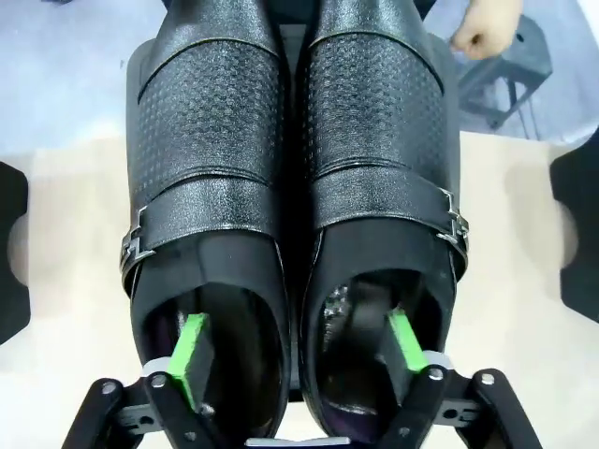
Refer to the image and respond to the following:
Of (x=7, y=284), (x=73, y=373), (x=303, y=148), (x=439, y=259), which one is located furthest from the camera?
(x=73, y=373)

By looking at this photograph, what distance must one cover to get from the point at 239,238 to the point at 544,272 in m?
0.35

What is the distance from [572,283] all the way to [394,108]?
33.1cm

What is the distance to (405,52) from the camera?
12.4cm

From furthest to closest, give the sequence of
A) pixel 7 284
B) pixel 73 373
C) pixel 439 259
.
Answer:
pixel 73 373 > pixel 7 284 > pixel 439 259

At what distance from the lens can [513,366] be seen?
0.30 meters

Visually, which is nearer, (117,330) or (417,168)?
(417,168)

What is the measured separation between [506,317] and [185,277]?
0.33 metres

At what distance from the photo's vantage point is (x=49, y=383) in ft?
0.90

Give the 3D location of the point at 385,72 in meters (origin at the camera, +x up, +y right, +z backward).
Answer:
(0.062, 0.034, -0.122)

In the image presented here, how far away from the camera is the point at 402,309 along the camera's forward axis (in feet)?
0.39

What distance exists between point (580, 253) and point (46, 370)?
0.59m

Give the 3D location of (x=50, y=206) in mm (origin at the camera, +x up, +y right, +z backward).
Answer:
(24, -261, -288)

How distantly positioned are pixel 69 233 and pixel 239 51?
0.27 m

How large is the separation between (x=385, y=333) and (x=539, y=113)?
1.51 meters

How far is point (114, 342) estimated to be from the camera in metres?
0.28

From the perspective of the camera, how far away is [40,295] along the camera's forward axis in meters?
0.28

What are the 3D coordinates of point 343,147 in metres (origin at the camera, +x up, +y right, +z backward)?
(0.030, 0.016, -0.119)

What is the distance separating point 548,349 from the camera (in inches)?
11.76

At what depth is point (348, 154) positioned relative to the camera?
118mm

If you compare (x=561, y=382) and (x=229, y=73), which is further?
(x=561, y=382)

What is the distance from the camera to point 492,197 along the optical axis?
1.009 ft

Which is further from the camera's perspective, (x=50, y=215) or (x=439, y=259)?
(x=50, y=215)
